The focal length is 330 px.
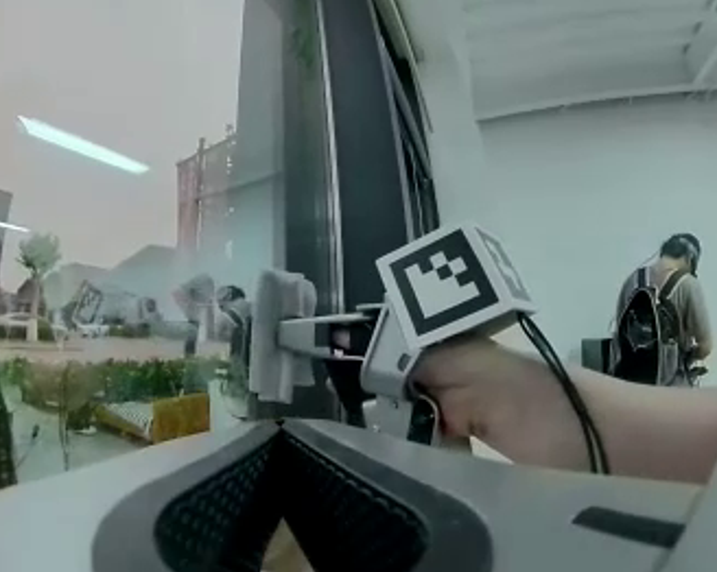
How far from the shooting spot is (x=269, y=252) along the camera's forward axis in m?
0.617

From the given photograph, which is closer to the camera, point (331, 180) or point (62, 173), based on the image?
point (62, 173)

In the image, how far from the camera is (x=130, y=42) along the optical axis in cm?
36.8

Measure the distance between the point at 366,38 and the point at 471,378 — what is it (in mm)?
736

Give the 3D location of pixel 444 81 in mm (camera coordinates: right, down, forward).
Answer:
(477, -1009, 1528)

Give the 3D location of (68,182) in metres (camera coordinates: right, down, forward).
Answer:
(-0.353, -0.130, 0.295)

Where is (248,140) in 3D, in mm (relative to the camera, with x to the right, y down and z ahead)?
(-209, -291, 589)

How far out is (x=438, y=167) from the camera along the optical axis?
1511mm

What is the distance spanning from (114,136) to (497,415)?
1.778 feet

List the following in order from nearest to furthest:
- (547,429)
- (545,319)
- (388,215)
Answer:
(547,429) → (388,215) → (545,319)

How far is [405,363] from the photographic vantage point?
0.207 meters

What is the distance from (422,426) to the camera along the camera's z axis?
0.218 m

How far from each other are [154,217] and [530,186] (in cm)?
258.2

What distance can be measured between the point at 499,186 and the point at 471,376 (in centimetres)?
254.0

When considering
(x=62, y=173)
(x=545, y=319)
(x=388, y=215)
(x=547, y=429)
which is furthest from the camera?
(x=545, y=319)

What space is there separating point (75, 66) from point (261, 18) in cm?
56.5

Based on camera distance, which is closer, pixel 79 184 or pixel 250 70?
pixel 79 184

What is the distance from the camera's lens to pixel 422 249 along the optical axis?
21.6 cm

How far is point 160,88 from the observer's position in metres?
0.426

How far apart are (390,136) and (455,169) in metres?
1.020

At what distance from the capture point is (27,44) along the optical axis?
22.3 cm

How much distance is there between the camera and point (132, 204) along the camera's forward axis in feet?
1.239

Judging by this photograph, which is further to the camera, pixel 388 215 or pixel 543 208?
pixel 543 208
